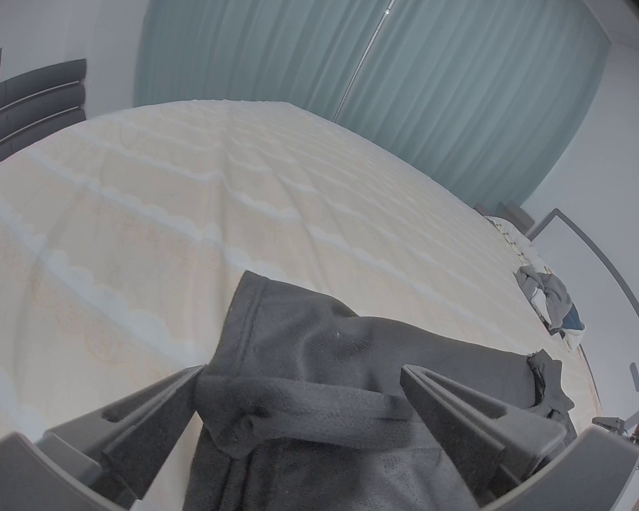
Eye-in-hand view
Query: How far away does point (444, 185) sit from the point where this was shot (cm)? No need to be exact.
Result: 142 centimetres
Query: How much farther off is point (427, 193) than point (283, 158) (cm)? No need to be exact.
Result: 34 centimetres
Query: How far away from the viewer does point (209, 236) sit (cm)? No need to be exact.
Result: 14 centimetres
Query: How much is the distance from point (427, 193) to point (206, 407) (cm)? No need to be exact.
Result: 77 centimetres
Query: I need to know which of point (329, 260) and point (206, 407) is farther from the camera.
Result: Point (329, 260)
